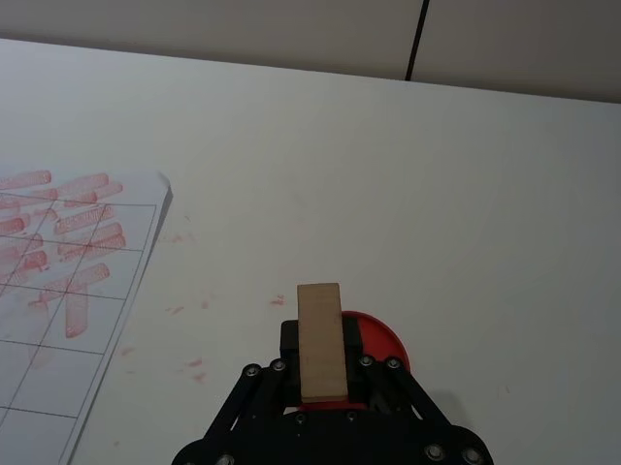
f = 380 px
point (x=121, y=57) z distance from camera:
336 millimetres
camera depth of point (x=162, y=68):
330 millimetres
point (x=348, y=77) depth:
316 millimetres
camera-to-point (x=260, y=168) distance:
277 millimetres
